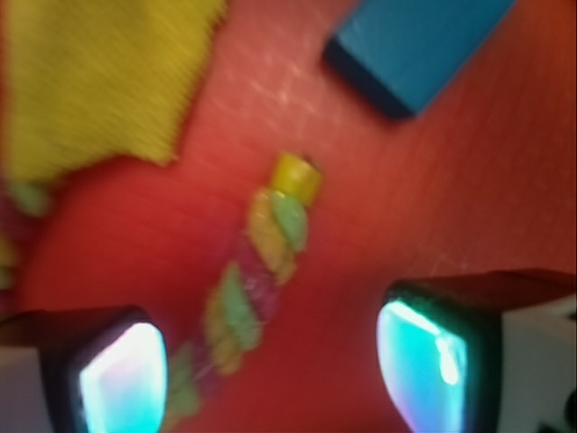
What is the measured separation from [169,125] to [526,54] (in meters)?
0.112

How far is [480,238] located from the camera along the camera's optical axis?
0.094 metres

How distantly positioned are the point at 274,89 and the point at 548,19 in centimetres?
9.3

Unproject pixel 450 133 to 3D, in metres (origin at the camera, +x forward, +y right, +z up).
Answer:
(0.088, 0.054, 0.027)

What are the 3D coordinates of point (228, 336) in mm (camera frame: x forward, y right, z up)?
(95, -15, -38)

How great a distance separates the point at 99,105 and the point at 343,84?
69 mm

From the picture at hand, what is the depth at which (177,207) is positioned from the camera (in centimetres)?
9.2

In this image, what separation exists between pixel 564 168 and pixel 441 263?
0.053 m

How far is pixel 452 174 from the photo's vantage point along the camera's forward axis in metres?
0.091

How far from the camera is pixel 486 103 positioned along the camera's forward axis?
8.6 centimetres

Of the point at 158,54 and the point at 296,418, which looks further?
the point at 296,418

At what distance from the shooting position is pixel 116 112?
81 mm

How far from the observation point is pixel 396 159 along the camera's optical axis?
0.295 ft

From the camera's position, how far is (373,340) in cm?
10.0

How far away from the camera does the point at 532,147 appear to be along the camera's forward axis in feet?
0.290

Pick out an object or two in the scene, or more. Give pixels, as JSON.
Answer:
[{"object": "rope", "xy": [248, 299]}]
